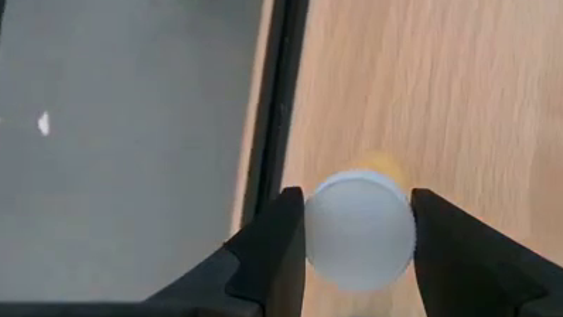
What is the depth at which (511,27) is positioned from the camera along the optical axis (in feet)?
0.52

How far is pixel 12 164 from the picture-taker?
51.74 inches

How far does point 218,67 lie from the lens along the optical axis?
113.7 cm

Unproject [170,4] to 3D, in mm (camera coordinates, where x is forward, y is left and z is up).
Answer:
(1174, 281, 392)

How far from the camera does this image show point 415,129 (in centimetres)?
16.8

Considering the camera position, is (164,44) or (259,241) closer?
(259,241)

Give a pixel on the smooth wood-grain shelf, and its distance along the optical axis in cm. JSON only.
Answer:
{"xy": [542, 89], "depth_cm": 15.6}

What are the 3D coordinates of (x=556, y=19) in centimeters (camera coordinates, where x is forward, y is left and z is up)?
(15.5, -10.0, 5.0)

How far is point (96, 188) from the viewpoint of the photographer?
1235mm

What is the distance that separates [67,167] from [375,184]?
130.3cm

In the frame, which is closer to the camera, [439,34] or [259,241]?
[259,241]

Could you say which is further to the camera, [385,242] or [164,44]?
[164,44]

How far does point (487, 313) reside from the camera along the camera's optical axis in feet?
0.22

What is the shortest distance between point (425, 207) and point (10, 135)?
1.45 metres

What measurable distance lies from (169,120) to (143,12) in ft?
0.97

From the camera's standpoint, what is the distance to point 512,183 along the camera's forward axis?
0.16 metres

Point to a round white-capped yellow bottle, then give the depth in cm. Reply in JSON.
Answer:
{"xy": [358, 235], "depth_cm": 9.8}

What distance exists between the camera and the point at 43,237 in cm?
128.2

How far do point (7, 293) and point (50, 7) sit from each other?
0.78 m
